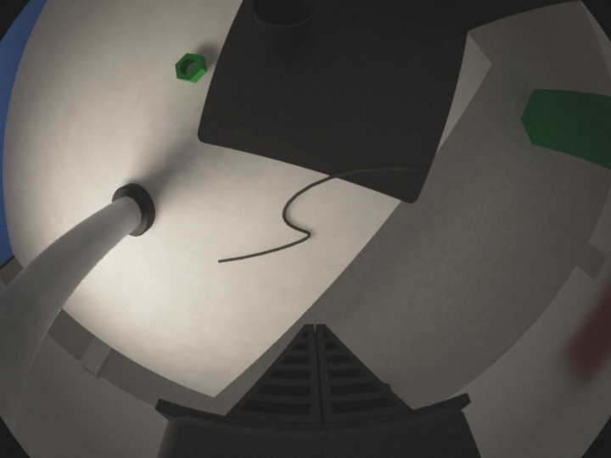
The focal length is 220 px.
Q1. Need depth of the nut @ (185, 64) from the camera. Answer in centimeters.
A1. Approximately 21.5 centimeters.

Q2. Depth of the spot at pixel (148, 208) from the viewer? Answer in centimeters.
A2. Estimated at 29.0 centimeters.

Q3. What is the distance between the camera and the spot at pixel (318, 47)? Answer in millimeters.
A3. Its depth is about 228 millimeters.

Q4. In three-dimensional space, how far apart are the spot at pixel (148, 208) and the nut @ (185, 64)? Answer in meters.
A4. roughly 0.222 meters

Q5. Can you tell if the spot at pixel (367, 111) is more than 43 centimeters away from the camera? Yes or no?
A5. No

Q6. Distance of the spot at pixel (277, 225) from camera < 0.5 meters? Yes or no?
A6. Yes

